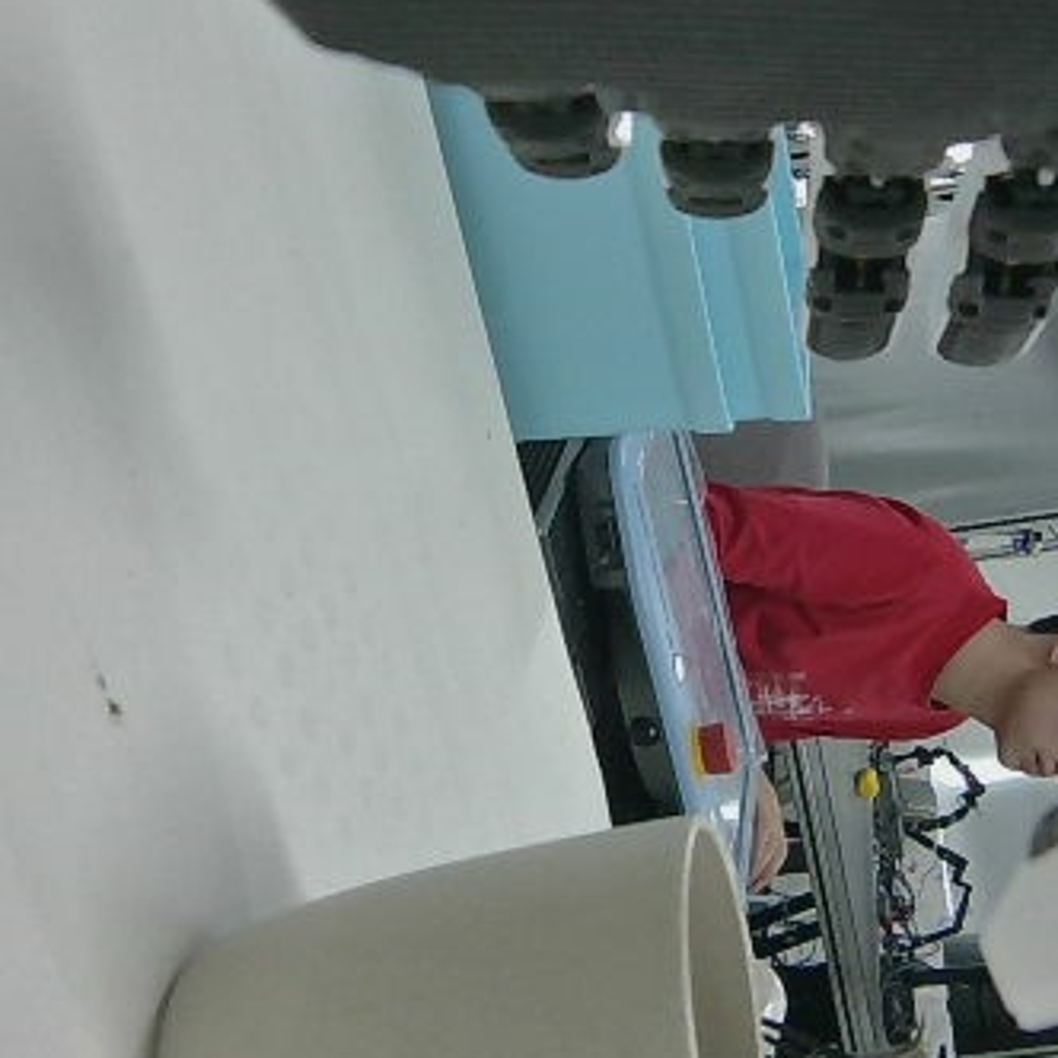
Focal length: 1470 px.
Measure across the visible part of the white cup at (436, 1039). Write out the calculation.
True span ~ 12.2 cm
Edge pixels: (156, 1047), (755, 1031)
Span in pixels = sqrt((755 - 156)**2 + (1047 - 1031)**2) = 599 px
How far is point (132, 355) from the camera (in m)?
0.308
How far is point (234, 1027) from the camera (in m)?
0.274
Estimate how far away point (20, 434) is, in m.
0.265
